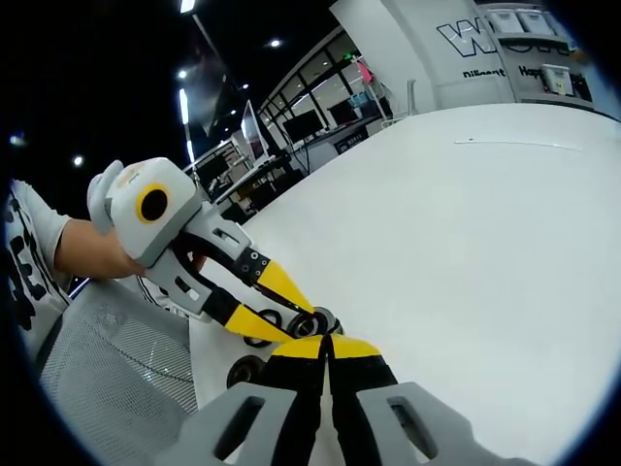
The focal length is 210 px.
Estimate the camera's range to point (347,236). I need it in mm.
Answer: 250 millimeters
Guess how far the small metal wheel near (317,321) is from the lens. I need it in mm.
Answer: 140 millimeters
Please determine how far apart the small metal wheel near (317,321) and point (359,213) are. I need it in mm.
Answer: 182 millimeters
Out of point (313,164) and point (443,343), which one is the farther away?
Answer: Point (313,164)
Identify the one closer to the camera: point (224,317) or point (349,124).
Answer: Point (224,317)
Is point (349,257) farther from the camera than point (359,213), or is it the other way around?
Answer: Point (359,213)
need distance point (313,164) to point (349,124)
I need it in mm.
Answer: 631 millimeters
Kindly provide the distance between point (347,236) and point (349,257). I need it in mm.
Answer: 43 millimeters
